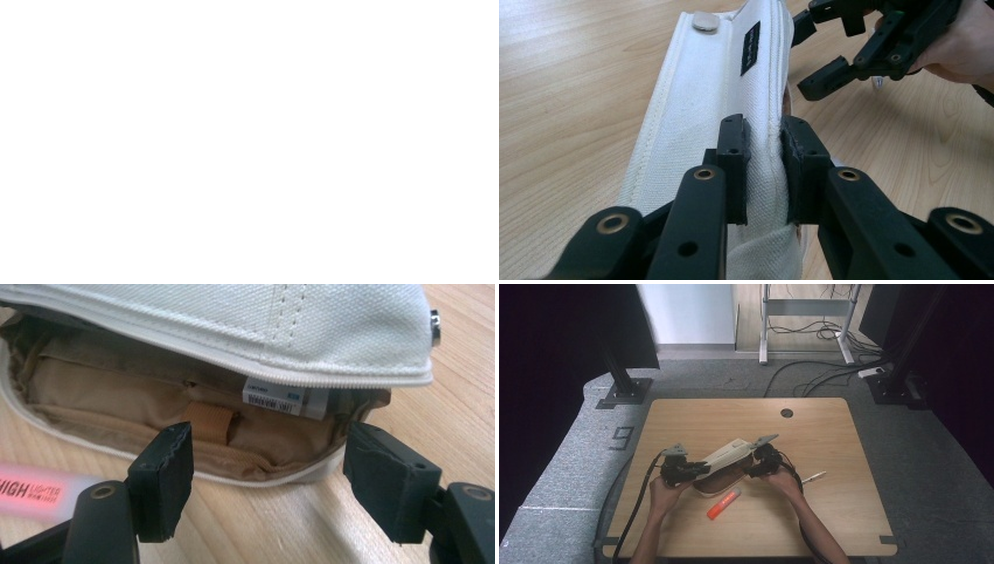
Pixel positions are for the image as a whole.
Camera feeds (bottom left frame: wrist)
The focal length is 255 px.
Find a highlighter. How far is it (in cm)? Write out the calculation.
Location: (28, 494)
Endpoints: (43, 520), (51, 469)
Span in the image = √((51 - 43)² + (520 - 469)²) = 52 px
Physical span ≈ 2.5 cm
Distance = focal length × physical span / span in the image = 255 × 2.5 / 52 = 12.3 cm
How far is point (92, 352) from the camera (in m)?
0.164
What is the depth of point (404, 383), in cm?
7.4
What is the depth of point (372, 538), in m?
0.118
